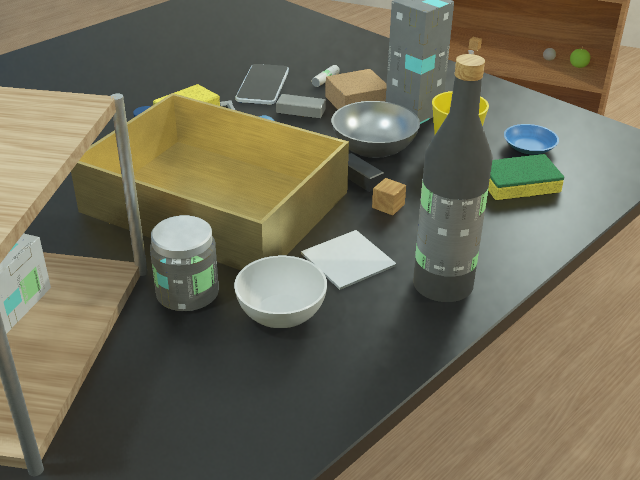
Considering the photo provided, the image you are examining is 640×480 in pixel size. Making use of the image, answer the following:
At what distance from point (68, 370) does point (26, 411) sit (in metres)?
0.140

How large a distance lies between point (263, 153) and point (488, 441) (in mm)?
898

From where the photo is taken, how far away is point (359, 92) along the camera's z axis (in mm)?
1415

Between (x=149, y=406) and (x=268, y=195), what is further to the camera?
(x=268, y=195)

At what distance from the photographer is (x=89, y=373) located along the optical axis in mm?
938

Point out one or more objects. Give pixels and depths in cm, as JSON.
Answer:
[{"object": "tile", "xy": [348, 259], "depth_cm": 110.4}, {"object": "sponge", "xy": [524, 177], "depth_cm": 122.6}]

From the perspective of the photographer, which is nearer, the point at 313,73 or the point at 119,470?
the point at 119,470

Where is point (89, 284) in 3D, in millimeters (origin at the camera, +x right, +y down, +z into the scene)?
(-281, 54, 1039)

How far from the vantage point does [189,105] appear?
1296mm

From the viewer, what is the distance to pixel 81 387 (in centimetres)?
92.1

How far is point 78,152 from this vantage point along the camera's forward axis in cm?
85.4

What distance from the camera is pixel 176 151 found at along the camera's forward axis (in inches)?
52.14

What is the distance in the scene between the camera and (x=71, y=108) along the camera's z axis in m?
0.914

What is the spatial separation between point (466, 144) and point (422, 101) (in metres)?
0.475

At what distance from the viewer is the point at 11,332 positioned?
3.176ft

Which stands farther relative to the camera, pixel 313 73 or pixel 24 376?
pixel 313 73

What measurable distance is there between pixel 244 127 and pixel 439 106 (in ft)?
1.006

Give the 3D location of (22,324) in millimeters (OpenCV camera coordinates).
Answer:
(-342, 97, 979)
